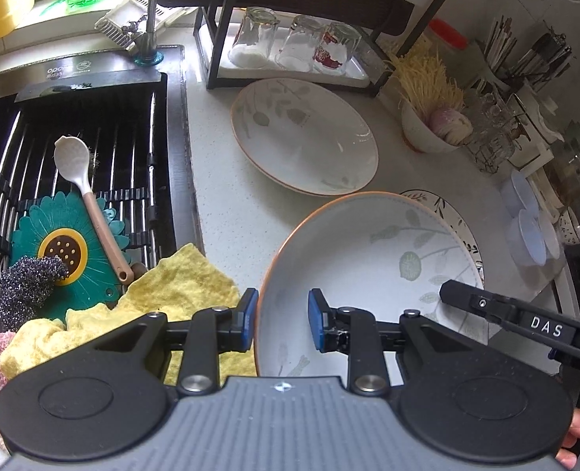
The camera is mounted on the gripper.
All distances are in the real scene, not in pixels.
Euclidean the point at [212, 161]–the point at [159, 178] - 60 mm
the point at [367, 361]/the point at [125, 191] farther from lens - the point at [125, 191]
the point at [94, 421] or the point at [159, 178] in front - the point at [94, 421]
